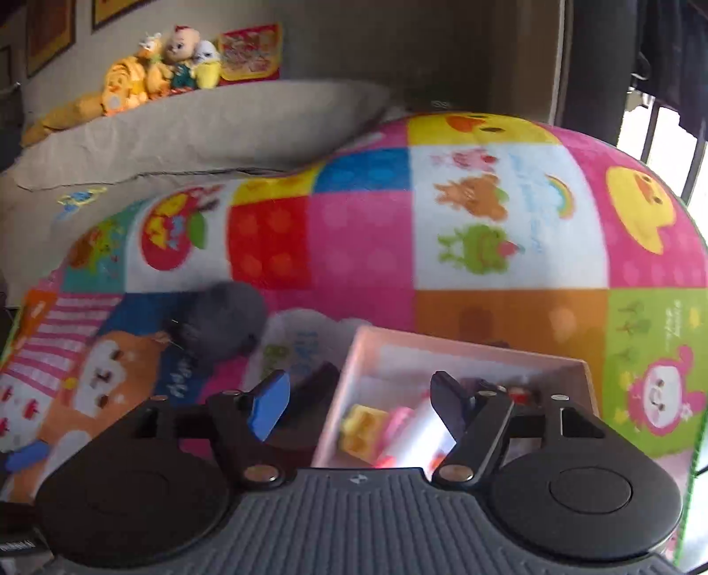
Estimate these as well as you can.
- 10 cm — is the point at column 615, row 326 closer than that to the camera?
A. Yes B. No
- B. No
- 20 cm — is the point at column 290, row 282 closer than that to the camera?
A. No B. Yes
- A. No
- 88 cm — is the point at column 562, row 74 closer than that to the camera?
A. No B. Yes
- B. Yes
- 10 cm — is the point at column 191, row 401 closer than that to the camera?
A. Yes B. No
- B. No
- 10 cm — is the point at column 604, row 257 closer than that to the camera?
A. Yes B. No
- B. No
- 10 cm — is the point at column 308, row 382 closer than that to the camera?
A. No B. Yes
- A. No
